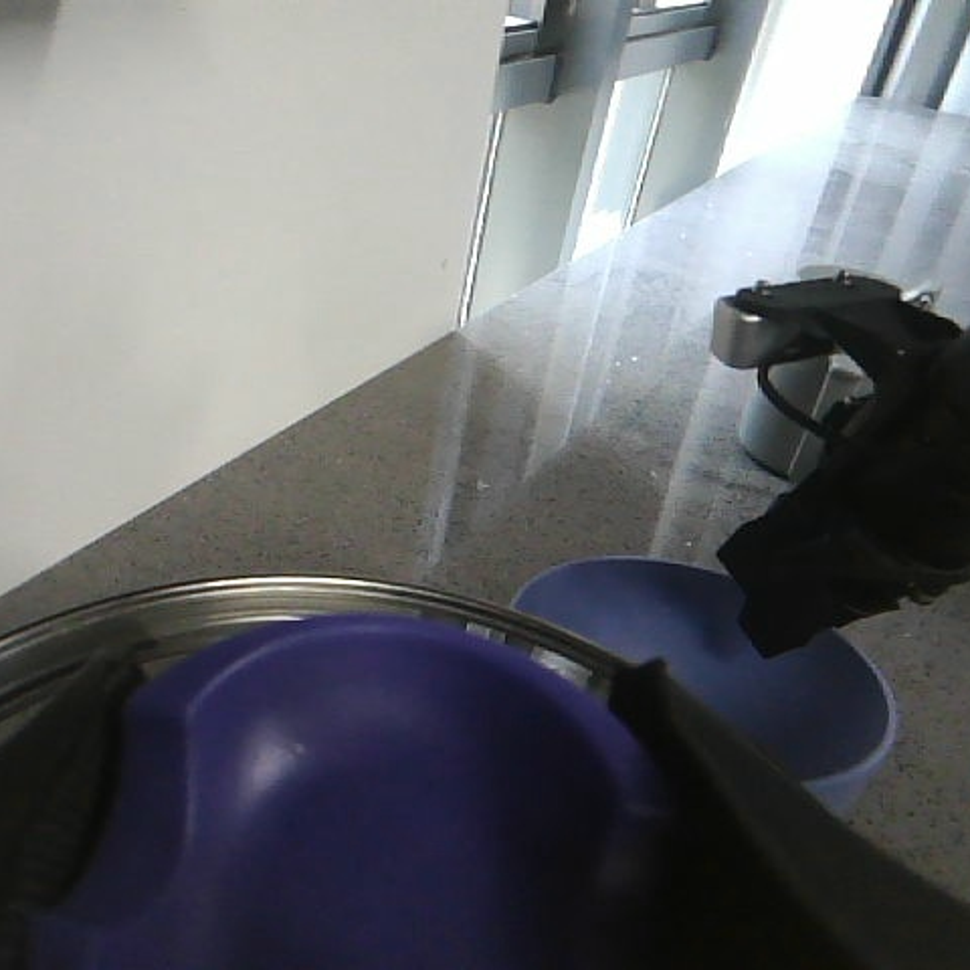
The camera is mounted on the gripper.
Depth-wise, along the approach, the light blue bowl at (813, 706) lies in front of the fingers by 26.8 cm.
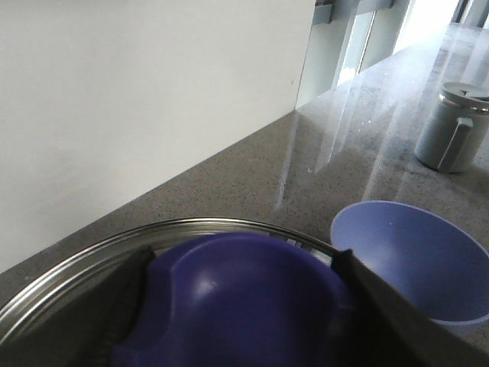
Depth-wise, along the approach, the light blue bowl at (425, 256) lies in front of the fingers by 23.8 cm.
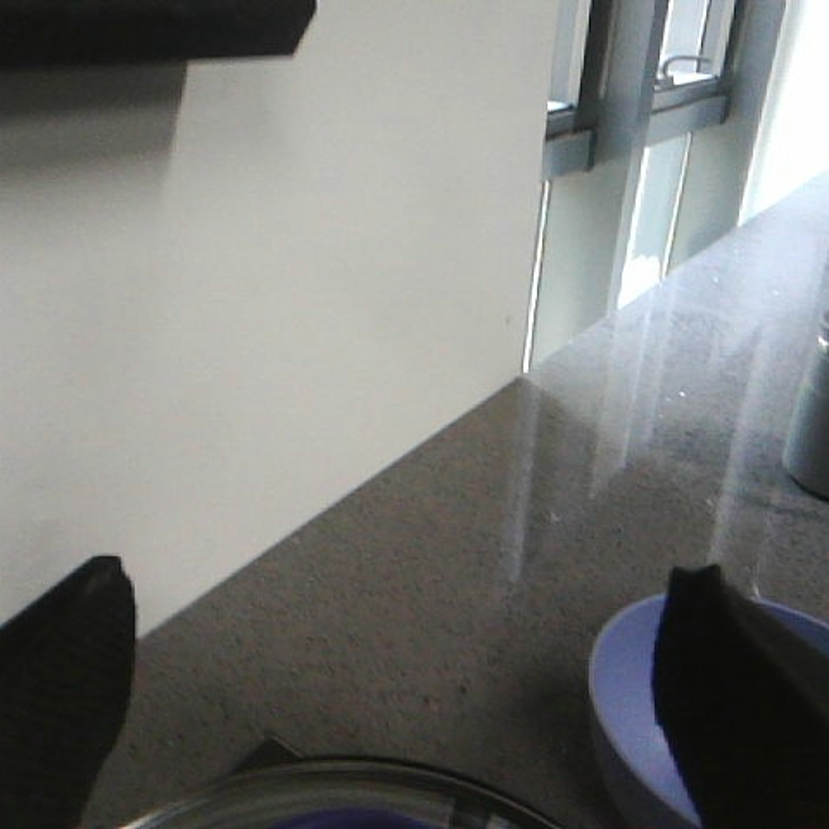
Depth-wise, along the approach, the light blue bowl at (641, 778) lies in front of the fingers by 15.8 cm.
